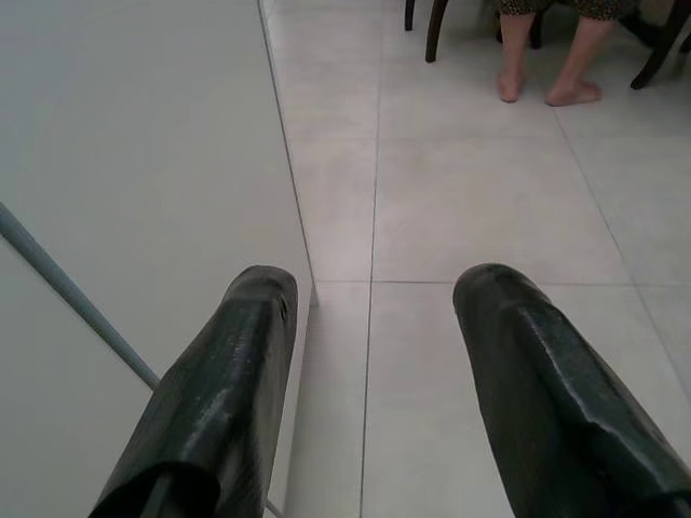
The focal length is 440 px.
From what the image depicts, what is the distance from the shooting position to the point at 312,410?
81.4cm

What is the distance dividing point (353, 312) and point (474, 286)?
33.30 inches

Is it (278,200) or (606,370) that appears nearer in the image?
(606,370)

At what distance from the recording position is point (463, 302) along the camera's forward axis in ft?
0.329

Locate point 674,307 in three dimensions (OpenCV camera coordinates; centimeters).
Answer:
(66.7, 9.5, 89.7)

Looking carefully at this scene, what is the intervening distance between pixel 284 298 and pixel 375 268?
0.917m

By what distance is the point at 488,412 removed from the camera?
8.2 centimetres

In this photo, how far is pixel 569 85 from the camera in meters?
1.320

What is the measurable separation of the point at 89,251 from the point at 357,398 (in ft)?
2.157

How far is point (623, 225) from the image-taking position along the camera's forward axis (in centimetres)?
104.2

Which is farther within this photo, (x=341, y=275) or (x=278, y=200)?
(x=341, y=275)

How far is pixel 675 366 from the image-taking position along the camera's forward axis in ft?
2.698

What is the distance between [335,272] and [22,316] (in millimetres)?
811

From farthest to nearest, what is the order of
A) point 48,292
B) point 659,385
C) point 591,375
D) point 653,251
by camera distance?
point 653,251
point 659,385
point 48,292
point 591,375

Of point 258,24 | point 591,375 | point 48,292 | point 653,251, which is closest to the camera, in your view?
point 591,375

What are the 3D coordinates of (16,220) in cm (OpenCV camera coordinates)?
(-14.7, -1.8, 19.7)

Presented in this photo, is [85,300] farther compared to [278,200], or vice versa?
[278,200]

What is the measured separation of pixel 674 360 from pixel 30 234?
39.55 inches

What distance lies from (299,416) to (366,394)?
0.423 feet

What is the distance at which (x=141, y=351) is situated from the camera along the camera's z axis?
29.2 cm

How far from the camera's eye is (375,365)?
33.93 inches

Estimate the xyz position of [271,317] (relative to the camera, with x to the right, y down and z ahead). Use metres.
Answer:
(-0.013, 0.010, 0.075)

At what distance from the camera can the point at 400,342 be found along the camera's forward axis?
0.888 metres
